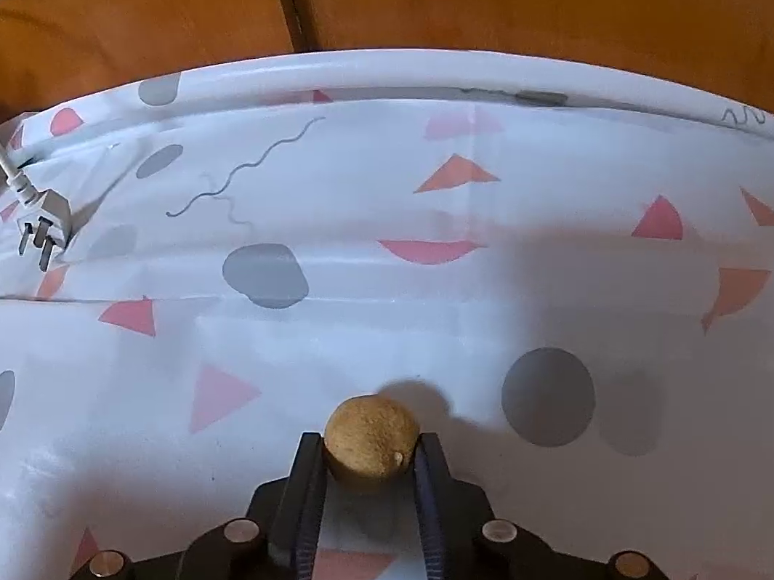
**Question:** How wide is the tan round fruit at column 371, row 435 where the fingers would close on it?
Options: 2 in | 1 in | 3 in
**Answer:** 1 in

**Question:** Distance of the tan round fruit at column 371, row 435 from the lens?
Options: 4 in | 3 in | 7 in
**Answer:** 4 in

